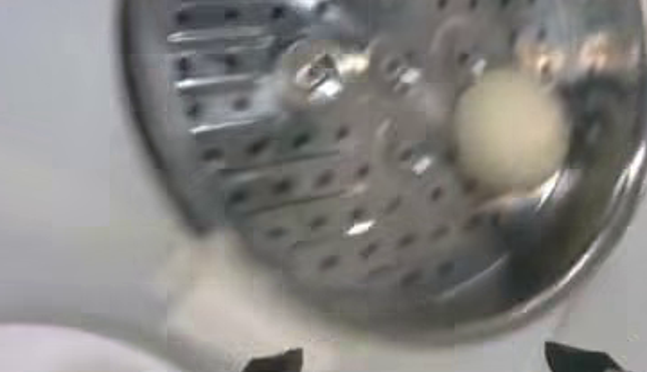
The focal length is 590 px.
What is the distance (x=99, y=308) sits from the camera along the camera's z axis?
0.429m

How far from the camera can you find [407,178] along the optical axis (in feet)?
1.160

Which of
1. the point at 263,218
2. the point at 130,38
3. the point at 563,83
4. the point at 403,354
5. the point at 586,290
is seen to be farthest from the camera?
the point at 586,290

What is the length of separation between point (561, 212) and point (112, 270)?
307 mm

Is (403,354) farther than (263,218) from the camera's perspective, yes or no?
Yes

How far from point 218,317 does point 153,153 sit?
3.37 inches

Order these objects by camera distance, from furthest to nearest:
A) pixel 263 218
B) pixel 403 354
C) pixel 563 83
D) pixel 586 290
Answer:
1. pixel 586 290
2. pixel 403 354
3. pixel 563 83
4. pixel 263 218

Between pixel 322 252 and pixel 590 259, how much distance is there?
0.487ft

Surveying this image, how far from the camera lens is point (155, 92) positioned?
294mm

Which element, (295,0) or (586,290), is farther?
(586,290)

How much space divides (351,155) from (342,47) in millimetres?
61

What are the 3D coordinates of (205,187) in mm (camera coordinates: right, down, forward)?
(-58, 1, 307)

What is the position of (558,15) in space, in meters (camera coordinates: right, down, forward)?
(0.156, -0.113, 0.383)

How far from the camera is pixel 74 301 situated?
1.391 feet

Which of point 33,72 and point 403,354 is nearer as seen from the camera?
point 33,72

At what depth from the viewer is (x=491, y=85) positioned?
35.2 cm

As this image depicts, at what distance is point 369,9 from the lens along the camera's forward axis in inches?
13.68

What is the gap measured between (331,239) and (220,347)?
0.312ft

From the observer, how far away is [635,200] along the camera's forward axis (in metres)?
0.318

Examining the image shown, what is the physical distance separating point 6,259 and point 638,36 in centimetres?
42.8

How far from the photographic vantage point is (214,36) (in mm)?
316

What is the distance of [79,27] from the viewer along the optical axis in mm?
434

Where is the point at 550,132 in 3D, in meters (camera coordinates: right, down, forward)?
(0.135, -0.032, 0.339)
